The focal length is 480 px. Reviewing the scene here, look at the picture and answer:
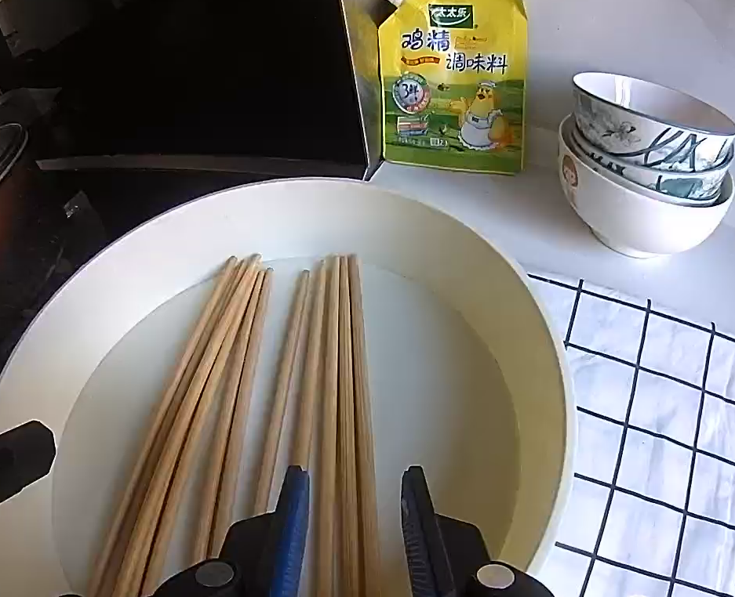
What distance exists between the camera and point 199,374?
0.255 metres

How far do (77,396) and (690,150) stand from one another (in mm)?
405

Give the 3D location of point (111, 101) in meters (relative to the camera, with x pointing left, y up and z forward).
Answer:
(0.291, 0.242, 0.472)

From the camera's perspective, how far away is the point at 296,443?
22.7 centimetres

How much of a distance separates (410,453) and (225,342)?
127mm

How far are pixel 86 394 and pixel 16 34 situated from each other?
20.68 inches

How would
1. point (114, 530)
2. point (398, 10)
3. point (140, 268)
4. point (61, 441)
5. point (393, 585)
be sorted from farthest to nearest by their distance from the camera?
point (398, 10)
point (140, 268)
point (61, 441)
point (114, 530)
point (393, 585)

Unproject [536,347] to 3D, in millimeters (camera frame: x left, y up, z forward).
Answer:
(-74, -20, 201)

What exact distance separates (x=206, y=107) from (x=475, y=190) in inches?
10.58

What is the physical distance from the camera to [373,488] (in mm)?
208

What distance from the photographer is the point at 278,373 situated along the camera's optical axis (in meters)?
0.259

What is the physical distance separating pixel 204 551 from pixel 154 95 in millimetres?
446

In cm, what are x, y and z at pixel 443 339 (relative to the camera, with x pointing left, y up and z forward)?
(-4.2, -2.2, 26.2)

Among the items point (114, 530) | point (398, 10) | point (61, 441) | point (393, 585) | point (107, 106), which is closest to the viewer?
point (393, 585)

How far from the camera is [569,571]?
0.189m

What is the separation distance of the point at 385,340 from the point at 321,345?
0.118 feet

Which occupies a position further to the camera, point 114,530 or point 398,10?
point 398,10

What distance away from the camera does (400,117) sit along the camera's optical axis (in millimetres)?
414

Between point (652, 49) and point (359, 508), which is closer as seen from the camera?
point (359, 508)

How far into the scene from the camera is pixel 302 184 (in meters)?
0.282

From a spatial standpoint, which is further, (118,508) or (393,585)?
(118,508)

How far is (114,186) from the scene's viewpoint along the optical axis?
512 mm

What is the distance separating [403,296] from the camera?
28.5 cm
